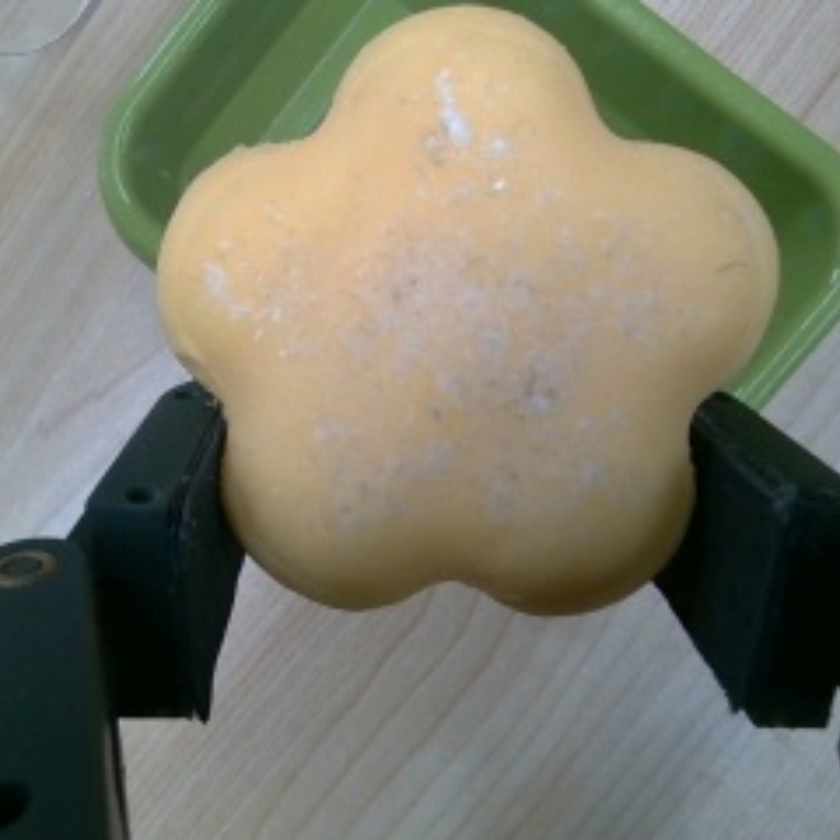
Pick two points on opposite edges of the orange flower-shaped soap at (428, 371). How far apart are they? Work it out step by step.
Physical span ≈ 5.9 cm
Opposite edges: (273, 575), (612, 133)
Span in pixels = √((612 − 273)² + (575 − 133)²) = 557 px
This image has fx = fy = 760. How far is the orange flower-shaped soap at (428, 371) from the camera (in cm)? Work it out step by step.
Depth = focal length × physical span / span in pixels = 760 × 5.9 / 557 = 8.1 cm
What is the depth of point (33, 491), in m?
0.184
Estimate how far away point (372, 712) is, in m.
0.176
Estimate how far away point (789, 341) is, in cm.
13.3
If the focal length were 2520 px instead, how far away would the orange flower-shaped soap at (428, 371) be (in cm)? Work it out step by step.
Depth = focal length × physical span / span in pixels = 2520 × 5.9 / 557 = 26.7 cm
